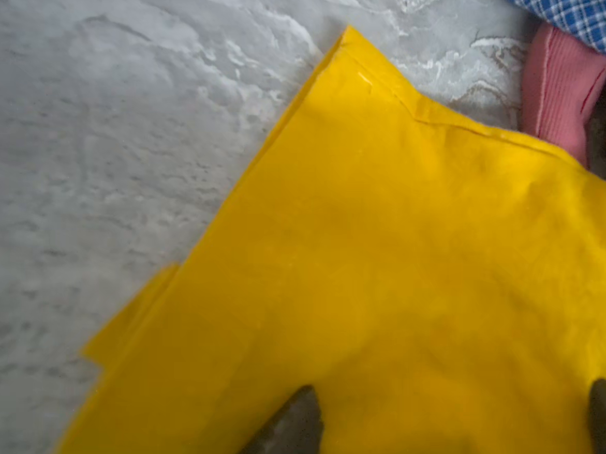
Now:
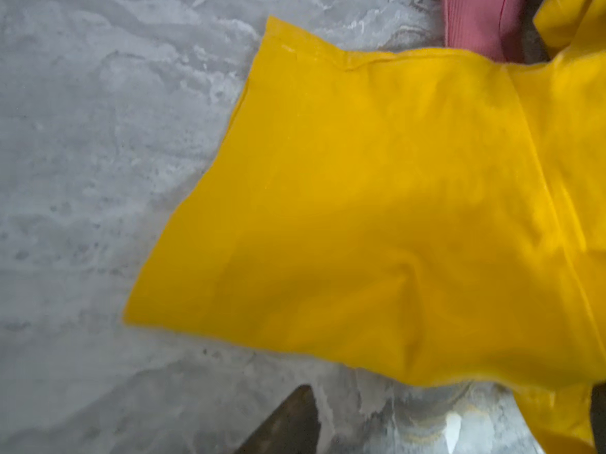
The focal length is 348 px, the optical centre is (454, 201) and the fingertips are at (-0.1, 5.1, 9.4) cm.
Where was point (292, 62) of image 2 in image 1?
[363, 95]
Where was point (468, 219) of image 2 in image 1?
[550, 371]
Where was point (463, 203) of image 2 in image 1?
[547, 346]
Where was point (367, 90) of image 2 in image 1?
[440, 154]
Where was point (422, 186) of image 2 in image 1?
[492, 303]
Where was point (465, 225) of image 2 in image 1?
[546, 378]
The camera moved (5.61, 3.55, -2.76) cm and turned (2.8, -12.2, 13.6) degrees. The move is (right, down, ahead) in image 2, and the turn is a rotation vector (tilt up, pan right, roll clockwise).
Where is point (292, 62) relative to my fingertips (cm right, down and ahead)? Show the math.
Same point in image 1: (363, 95)
Lens distortion: small
Without the rotation = (363, 95) rotated by (-2.8, 12.2, -13.6) degrees = (420, 131)
Parallax in x = 420 - 292 = 128 px
Pixels from centre = 420 - 454 = -34 px
Depth = (focal length * move right - pixels from centre * move ahead) / parallax = (348 * 5.61 - (-34) * (-2.76)) / 128 = (1952.28 - 93.84) / 128 = 1858.44 / 128 = 14.5 cm
Right of the camera ~ -6.7 cm
Down from the camera ~ -5.4 cm
From the fingertips = (right, down, depth) - fingertips = (-6.7, -5.4, 14.5) - (-0.1, 5.1, 9.4) = (-6.6, -10.5, 5.1) cm
Between the fingers? no
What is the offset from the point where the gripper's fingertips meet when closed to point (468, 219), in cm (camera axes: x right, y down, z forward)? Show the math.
Same point in image 1: (550, 371)
Lens distortion: small
Without the rotation = (550, 371) rotated by (-2.8, 12.2, -13.6) degrees = (685, 371)
Parallax in x = 685 - 468 = 217 px
Pixels from centre = 685 - 454 = 231 px
Depth = (focal length * move right - pixels from centre * move ahead) / parallax = (348 * 5.61 - 231 * (-2.76)) / 217 = (1952.28 - (-637.56)) / 217 = 2589.84 / 217 = 11.9 cm
Right of the camera = (x - centre x) * depth / focal length = (468 - 454) * 11.9 / 348 = 0.5 cm
Down from the camera = (y - centre y) * depth / focal length = (219 - 201) * 11.9 / 348 = 0.6 cm
From the fingertips = (right, down, depth) - fingertips = (0.5, 0.6, 11.9) - (-0.1, 5.1, 9.4) = (0.6, -4.5, 2.5) cm
Between the fingers? no
